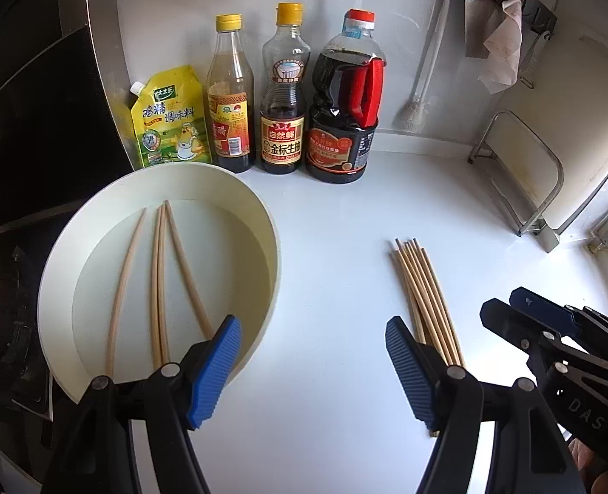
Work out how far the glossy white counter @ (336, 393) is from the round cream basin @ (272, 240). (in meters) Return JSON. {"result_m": 0.162}
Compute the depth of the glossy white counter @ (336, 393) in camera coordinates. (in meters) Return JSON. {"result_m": 0.226}
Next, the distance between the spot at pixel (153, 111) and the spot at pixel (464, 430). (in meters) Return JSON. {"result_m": 0.466}
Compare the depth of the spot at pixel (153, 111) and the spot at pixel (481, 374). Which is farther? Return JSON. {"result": "spot at pixel (153, 111)"}
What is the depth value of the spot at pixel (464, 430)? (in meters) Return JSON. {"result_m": 0.045}
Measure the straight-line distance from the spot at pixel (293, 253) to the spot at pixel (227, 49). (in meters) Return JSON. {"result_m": 0.275}
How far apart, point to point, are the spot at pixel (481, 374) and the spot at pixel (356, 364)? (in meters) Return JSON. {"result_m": 0.165}
